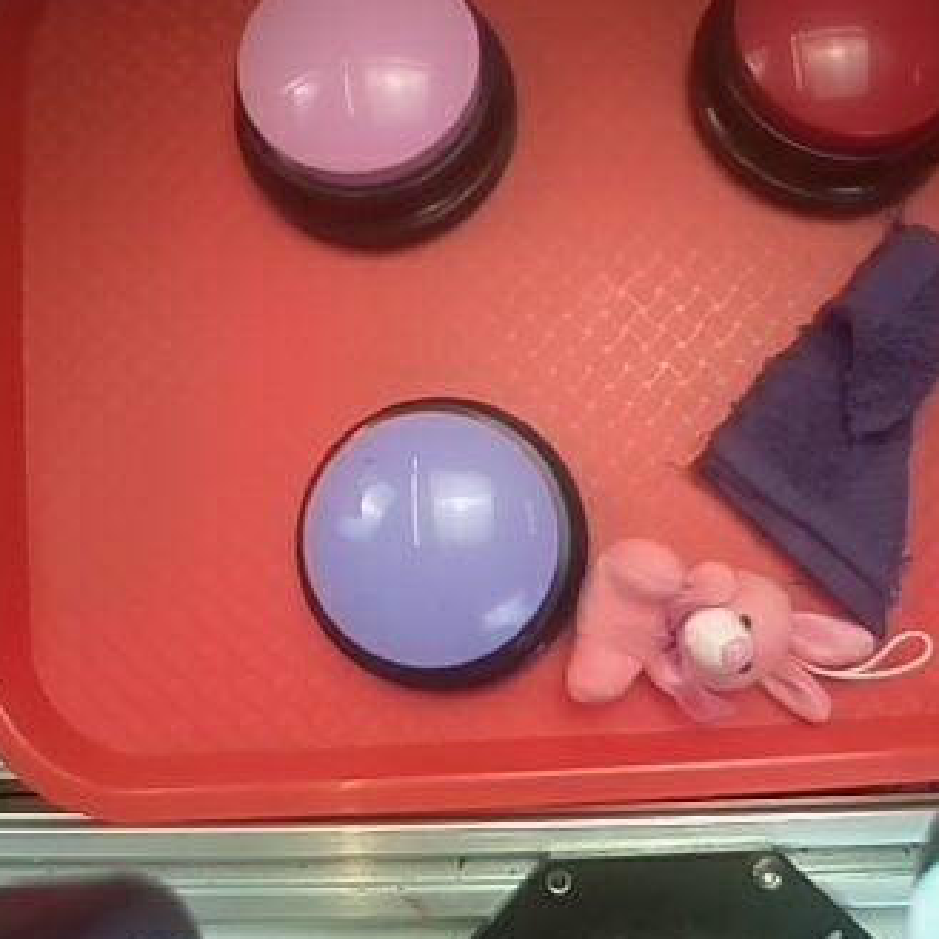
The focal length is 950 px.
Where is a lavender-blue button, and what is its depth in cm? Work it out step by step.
Pixel: (440, 535)
Opposite edges: (301, 545), (575, 545)
Apparent size = 575 - 301 = 274 px
Physical size ≈ 7.5 cm
Depth = focal length * physical size / apparent size = 950 * 7.5 / 274 = 26.0 cm
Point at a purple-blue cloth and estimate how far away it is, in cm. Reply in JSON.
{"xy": [846, 426], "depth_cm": 27.5}
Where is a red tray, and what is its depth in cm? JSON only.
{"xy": [118, 592], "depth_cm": 28.3}
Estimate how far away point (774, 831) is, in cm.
27.0
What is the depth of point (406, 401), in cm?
28.7
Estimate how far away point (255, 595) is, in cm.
28.4
